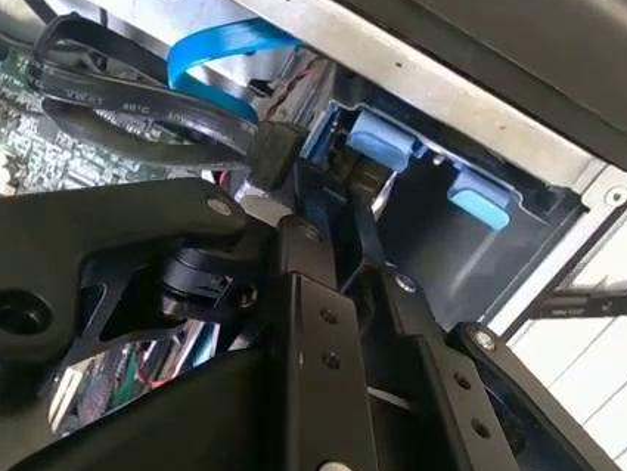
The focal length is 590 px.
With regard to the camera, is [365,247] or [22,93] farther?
[22,93]

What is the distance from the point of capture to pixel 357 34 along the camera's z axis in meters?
0.125

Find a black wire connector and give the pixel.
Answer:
[272, 149]

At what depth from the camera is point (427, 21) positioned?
12.3 cm

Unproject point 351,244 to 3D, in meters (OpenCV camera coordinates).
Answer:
(0.009, 0.002, 0.141)

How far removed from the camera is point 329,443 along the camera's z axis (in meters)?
0.073

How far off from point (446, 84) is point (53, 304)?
0.306ft

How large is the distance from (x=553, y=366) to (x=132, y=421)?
0.348m

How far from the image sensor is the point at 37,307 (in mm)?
74

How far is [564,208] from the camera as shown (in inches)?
5.86

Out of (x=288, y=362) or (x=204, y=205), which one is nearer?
(x=288, y=362)

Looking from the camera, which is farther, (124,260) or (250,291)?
(250,291)

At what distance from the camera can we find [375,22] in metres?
0.124

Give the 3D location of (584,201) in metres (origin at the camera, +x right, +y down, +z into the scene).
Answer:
(0.065, -0.008, 0.140)

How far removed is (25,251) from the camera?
0.259 ft

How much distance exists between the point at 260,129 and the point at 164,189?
3.0 centimetres

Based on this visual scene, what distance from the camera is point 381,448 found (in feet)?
0.284

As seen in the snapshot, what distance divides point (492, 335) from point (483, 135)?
0.045 meters
